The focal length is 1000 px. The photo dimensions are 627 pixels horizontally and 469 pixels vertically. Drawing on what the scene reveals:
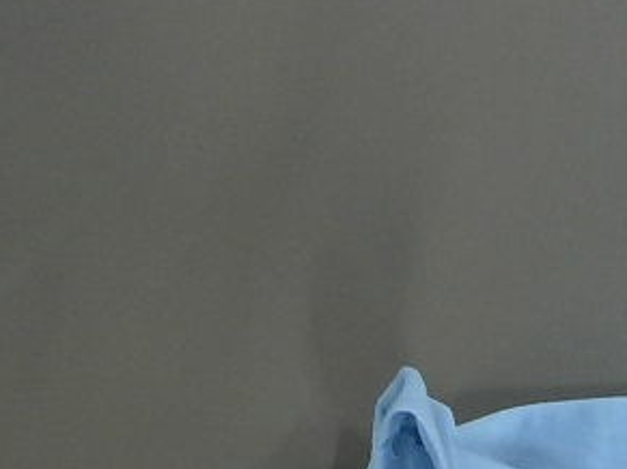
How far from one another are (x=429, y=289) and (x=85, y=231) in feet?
0.321

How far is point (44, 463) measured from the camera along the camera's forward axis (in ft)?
0.871

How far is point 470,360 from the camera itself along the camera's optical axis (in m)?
0.279

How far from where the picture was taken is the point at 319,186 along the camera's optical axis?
0.290 metres

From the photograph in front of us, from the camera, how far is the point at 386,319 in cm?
28.1

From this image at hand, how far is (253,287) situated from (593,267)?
0.098m

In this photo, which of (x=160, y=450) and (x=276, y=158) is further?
(x=276, y=158)

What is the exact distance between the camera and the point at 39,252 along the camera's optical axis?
28.0cm

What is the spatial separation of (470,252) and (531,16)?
80mm

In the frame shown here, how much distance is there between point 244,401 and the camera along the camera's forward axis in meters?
0.273

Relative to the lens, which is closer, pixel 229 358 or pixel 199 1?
pixel 229 358

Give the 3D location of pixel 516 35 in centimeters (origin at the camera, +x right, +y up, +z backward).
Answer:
(6.3, 6.2, -30.6)

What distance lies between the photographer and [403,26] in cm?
30.4

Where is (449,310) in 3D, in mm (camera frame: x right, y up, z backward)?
(38, -22, -282)

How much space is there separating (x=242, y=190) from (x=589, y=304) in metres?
0.105

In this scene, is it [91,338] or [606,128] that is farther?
[606,128]

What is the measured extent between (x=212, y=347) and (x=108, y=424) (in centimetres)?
3.3

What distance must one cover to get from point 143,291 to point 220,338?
2.5 cm

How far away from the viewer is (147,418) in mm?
270

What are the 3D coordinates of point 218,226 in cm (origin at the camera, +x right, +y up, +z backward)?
(-2.7, 0.2, -28.5)

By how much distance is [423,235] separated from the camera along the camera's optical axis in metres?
0.287
